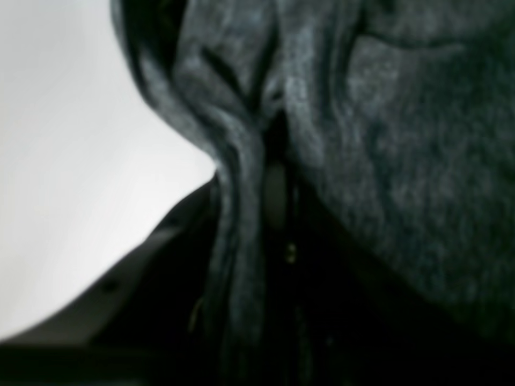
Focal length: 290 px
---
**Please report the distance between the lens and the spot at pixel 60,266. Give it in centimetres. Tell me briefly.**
Looks like 13.9 cm.

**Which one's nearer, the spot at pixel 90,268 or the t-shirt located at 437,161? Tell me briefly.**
The t-shirt located at 437,161 is the nearer one.

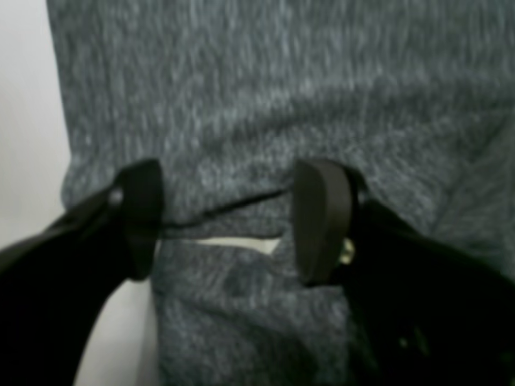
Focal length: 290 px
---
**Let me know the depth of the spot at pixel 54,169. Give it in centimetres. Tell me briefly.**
The camera is 12.0 cm from the spot at pixel 54,169.

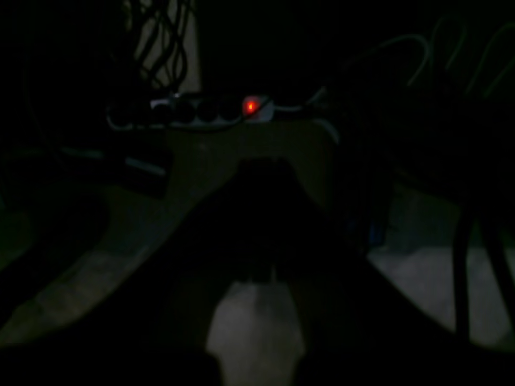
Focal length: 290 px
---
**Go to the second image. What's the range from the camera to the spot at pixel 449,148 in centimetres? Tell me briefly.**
10.8 cm.

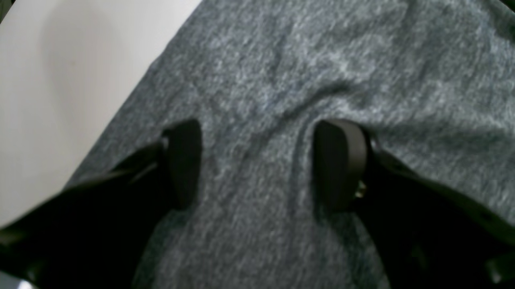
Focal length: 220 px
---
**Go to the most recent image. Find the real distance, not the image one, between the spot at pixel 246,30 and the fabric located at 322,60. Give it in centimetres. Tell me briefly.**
Estimated: 5.1 cm.

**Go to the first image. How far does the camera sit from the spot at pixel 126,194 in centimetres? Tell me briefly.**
The spot at pixel 126,194 sits about 13.3 cm away.

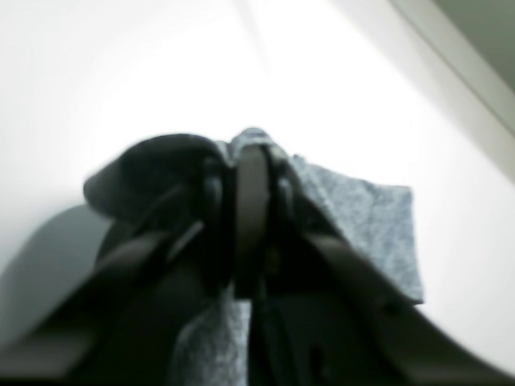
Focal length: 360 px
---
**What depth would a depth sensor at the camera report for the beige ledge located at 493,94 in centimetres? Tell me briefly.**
Approximately 45.1 cm.

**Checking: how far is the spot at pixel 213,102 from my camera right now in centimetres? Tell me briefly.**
Its depth is about 25.6 cm.

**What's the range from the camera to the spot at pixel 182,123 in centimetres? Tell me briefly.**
I'd estimate 24.1 cm.

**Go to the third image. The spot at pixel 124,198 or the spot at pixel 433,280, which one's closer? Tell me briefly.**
The spot at pixel 124,198 is closer to the camera.

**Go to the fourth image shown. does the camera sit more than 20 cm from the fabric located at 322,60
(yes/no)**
no

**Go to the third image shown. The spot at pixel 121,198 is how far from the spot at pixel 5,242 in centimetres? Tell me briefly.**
Straight line: 32.1 cm.

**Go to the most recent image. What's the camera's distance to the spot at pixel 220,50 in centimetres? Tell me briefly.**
I'd estimate 26.8 cm.

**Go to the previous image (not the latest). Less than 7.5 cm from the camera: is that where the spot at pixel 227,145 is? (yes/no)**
no

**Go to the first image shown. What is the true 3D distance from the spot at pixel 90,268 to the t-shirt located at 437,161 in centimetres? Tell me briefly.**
I get 15.7 cm.

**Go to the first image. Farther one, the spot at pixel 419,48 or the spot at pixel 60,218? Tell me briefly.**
The spot at pixel 60,218 is farther.

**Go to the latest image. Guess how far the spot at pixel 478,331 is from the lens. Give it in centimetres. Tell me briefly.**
It's 35.4 cm away.

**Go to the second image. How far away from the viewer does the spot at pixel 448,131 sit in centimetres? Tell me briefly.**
Roughly 10.6 cm from the viewpoint.

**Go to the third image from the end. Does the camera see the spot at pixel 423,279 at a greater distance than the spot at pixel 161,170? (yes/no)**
yes

